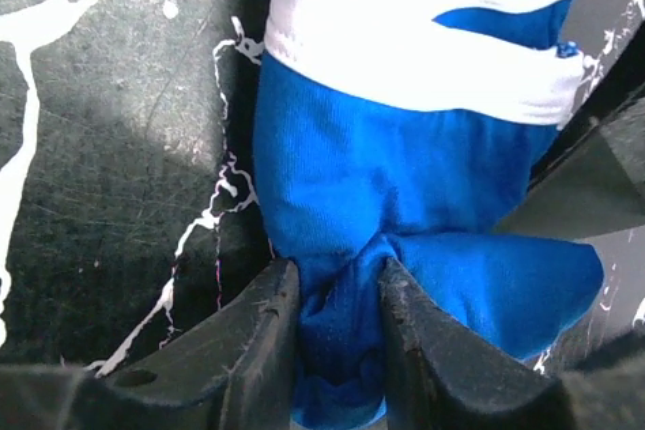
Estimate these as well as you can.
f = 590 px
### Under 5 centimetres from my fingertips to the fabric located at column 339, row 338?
yes

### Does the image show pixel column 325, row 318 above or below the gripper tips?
below

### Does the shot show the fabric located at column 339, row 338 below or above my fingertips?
below

